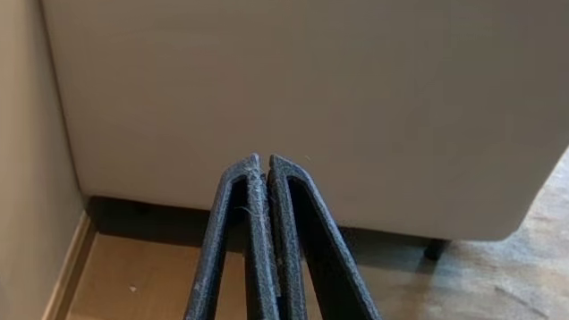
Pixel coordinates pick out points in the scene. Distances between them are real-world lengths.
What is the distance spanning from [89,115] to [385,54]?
1.615 ft

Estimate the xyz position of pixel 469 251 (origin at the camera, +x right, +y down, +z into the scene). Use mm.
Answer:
(400, 205, 1330)

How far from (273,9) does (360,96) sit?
0.200 metres

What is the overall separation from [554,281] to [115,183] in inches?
37.12

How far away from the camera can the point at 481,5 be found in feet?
2.708

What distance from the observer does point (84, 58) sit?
0.903 metres

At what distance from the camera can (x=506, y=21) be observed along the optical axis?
841mm

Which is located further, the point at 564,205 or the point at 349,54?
the point at 564,205

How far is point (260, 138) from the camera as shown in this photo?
1.003 meters

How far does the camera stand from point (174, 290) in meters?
1.164

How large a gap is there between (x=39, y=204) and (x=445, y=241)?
835 mm

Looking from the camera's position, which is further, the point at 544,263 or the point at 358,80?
the point at 544,263

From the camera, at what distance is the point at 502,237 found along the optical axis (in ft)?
3.796

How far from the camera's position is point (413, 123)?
970mm

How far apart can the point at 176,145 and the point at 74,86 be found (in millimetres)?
199

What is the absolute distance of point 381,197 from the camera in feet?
3.588

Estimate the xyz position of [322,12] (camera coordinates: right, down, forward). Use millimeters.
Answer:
(48, -202, 839)

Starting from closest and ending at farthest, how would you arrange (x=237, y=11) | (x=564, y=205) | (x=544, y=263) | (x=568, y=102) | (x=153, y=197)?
(x=237, y=11) < (x=568, y=102) < (x=153, y=197) < (x=544, y=263) < (x=564, y=205)

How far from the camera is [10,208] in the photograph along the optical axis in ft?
2.623

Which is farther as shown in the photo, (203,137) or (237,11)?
(203,137)

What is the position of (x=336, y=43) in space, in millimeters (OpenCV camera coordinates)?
(71, -165, 872)

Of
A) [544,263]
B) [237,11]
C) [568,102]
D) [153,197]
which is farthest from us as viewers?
[544,263]

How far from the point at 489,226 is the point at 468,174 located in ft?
0.508
